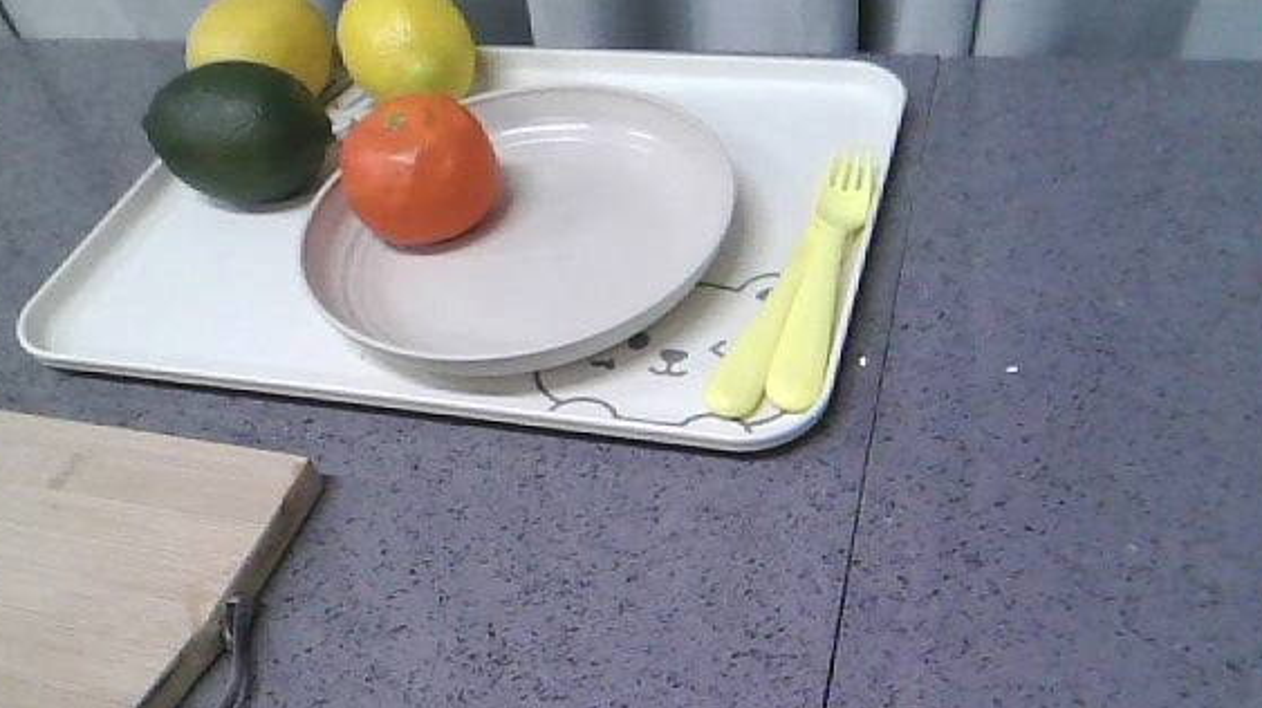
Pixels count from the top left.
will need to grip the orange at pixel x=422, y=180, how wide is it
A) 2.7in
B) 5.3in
A
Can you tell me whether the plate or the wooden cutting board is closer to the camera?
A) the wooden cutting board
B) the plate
A
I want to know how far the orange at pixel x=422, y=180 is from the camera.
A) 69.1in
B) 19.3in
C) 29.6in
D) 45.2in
B
